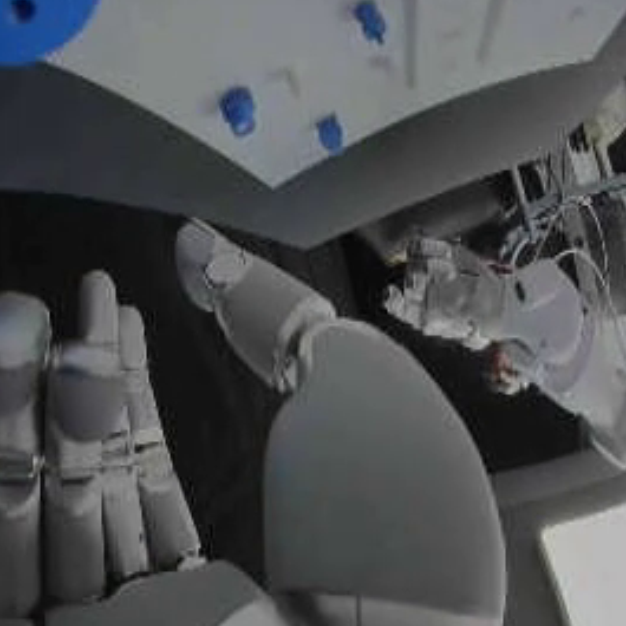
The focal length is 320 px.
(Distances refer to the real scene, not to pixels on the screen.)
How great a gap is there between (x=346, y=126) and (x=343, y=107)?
0.112 feet

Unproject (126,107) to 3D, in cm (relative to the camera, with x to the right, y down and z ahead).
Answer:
(-10.6, -10.9, 16.3)

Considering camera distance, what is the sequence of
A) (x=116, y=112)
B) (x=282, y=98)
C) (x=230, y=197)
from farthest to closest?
1. (x=230, y=197)
2. (x=282, y=98)
3. (x=116, y=112)

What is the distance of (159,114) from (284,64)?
0.281ft

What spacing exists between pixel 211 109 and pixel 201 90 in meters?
0.020

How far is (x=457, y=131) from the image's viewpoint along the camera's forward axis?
1.340 ft

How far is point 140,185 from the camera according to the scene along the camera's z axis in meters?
0.249

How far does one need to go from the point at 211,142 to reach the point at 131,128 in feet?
0.223

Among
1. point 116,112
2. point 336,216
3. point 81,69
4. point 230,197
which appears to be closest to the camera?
point 81,69

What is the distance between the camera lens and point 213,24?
14.1 centimetres

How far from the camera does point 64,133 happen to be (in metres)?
0.148

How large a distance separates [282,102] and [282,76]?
2.8 cm

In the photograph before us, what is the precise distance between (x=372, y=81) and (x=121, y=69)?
0.189m

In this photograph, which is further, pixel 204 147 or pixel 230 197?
pixel 230 197

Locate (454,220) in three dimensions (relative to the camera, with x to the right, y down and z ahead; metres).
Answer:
(0.677, -0.352, 1.481)

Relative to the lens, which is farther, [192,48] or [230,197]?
[230,197]

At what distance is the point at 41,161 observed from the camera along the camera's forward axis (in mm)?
152

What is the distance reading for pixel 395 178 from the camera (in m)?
0.527

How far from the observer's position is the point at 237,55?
168mm

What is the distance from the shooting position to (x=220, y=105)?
0.200 metres

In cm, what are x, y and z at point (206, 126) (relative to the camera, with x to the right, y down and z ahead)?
(-7.0, -11.3, 21.6)

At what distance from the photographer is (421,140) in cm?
40.8

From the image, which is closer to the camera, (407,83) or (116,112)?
(116,112)
